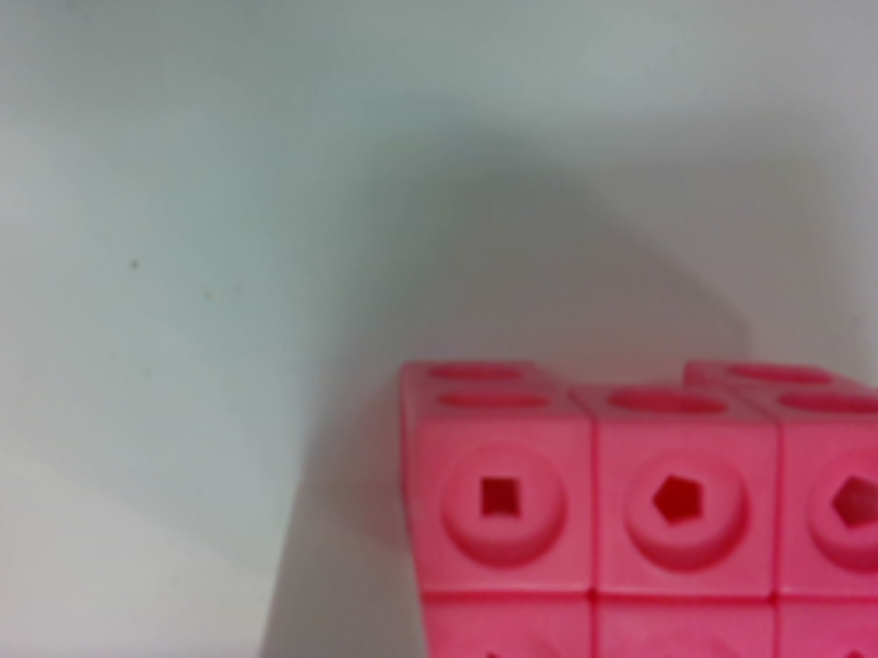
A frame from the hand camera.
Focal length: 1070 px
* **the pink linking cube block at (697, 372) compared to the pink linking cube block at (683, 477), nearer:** the pink linking cube block at (683, 477)
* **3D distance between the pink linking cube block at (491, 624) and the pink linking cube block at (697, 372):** 2 in
